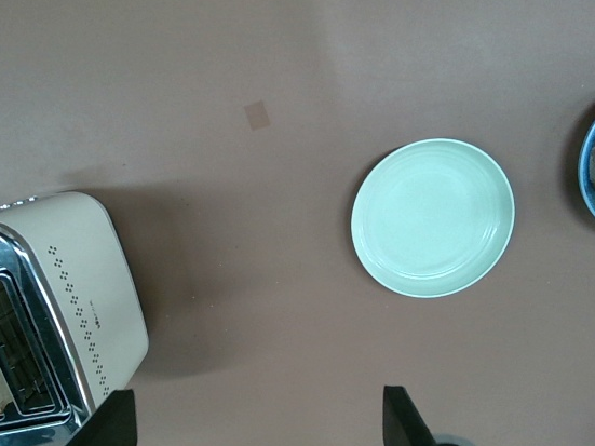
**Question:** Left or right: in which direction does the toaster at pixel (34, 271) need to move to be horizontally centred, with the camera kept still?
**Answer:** right

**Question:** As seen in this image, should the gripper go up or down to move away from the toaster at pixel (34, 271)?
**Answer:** down

